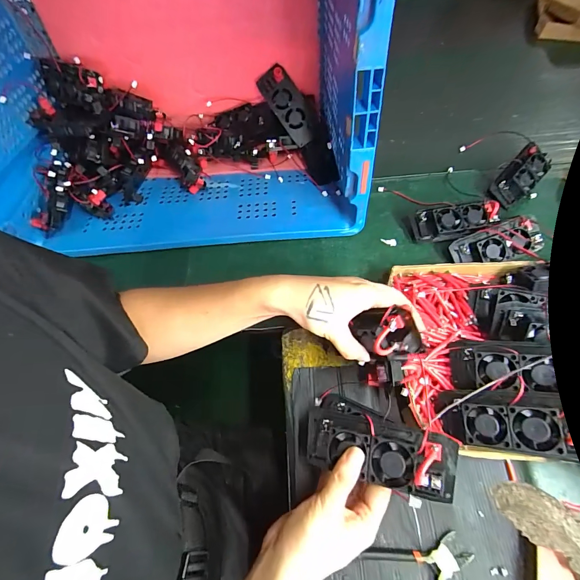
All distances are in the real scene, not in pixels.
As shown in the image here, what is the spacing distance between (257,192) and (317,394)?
37.3 centimetres

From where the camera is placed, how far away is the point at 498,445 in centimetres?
33.5

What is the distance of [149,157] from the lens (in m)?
0.62

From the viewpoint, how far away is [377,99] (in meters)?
0.39

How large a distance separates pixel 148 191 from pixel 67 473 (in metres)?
0.54

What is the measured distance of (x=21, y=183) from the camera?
55.4 centimetres

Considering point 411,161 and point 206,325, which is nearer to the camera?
point 206,325

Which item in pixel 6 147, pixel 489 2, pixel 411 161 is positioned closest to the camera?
pixel 6 147

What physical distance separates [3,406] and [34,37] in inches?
27.06

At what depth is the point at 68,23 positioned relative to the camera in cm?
56.3

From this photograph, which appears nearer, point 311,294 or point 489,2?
point 311,294

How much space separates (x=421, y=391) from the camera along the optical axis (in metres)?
0.40

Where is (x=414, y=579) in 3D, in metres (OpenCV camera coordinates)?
(0.125, 0.291, 0.338)

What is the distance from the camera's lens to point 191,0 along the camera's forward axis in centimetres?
52.0

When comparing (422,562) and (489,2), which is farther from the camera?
(489,2)

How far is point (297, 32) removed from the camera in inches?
22.94

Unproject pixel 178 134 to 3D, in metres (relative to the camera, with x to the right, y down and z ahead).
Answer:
(-0.211, -0.295, 0.638)

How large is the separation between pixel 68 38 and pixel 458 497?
0.89 meters

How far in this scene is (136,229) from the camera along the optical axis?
585mm

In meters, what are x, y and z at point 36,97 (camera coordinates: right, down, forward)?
(-0.441, -0.335, 0.587)

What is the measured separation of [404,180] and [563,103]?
0.40m

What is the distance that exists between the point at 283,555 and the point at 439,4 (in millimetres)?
1413

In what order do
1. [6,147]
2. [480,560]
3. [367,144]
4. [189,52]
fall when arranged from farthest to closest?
[189,52], [6,147], [367,144], [480,560]
